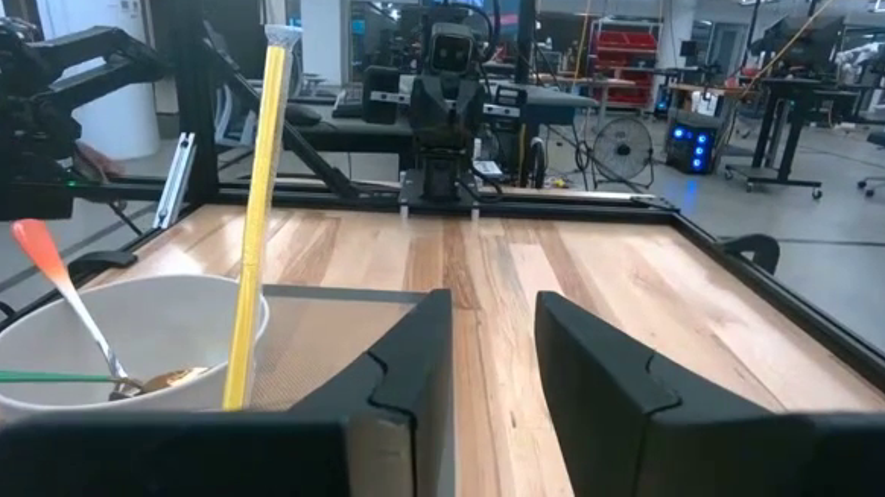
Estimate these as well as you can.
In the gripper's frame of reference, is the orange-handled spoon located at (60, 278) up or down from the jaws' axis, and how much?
Down by 9.1 cm.
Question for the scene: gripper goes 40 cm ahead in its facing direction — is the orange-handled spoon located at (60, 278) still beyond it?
Nope.
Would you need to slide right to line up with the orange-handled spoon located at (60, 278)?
Nope.
